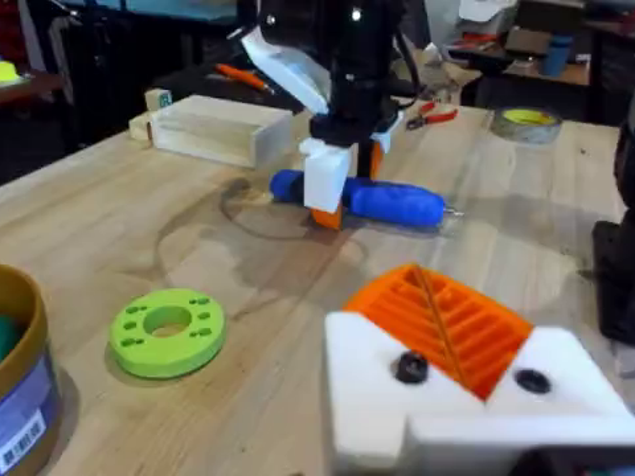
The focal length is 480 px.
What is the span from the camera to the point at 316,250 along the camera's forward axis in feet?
1.668

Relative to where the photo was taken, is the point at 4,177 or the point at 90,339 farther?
the point at 4,177

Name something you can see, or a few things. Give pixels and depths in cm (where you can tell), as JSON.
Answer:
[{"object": "green ring disc", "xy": [167, 332]}, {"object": "pale wooden box", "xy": [214, 131], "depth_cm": 69.6}, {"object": "screwdriver", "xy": [392, 202], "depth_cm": 53.1}]

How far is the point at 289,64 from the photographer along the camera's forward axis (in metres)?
0.469

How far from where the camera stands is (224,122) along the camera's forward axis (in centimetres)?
69.1

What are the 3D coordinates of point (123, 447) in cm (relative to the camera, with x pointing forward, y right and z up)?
(30.8, -12.6, -13.6)

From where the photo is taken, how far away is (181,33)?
6.766 ft

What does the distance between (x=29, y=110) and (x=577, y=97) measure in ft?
11.846

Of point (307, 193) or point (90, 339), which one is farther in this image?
point (307, 193)

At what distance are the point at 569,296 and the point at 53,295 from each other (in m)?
0.476

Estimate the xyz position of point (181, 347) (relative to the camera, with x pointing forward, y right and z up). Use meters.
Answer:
(0.357, -0.102, -0.082)

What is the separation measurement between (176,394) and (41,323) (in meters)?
0.113

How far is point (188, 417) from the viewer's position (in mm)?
329

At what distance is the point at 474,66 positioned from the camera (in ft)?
9.246

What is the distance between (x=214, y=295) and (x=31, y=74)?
1393 millimetres

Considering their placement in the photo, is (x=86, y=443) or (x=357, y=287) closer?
(x=86, y=443)

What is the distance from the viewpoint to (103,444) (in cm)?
30.9

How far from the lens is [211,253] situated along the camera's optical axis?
499 mm
